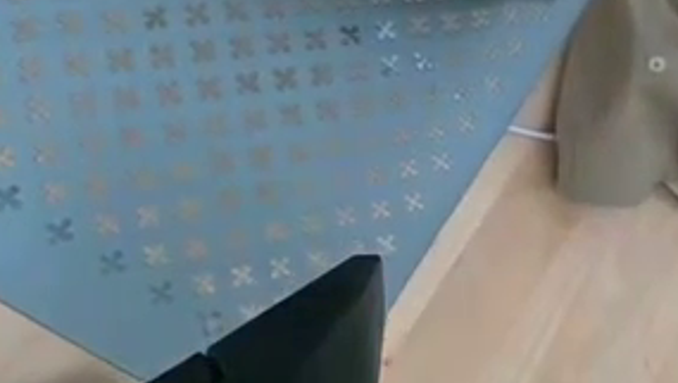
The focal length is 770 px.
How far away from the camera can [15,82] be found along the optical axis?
229mm

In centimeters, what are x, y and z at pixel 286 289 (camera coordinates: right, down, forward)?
(-1.5, 3.0, 24.8)

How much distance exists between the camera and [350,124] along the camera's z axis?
25.1cm

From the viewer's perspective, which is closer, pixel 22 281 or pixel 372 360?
pixel 372 360

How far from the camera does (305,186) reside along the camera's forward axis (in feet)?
0.816

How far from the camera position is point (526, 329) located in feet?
1.354

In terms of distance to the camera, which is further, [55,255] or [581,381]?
[581,381]

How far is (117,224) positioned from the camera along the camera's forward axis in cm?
23.5

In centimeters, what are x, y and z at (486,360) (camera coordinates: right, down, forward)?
(7.9, 9.0, 40.8)

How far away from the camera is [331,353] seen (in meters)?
0.084

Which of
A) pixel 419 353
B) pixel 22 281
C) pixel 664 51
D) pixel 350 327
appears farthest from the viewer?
pixel 419 353

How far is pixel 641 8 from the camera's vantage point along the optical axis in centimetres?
35.9

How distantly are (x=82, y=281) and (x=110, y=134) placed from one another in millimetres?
42

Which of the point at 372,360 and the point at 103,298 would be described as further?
the point at 103,298

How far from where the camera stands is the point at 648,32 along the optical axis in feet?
1.158

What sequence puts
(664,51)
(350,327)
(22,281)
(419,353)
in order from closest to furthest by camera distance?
(350,327) → (22,281) → (664,51) → (419,353)

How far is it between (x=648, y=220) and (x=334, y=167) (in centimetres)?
25.3

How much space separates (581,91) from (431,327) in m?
0.144

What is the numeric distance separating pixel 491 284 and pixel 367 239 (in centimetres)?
17.4

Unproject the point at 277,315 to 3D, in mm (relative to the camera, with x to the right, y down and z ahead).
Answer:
(-6, 13, 88)

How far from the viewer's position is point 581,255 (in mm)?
418

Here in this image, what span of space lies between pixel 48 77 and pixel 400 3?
10.6 cm

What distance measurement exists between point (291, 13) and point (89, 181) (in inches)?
3.02
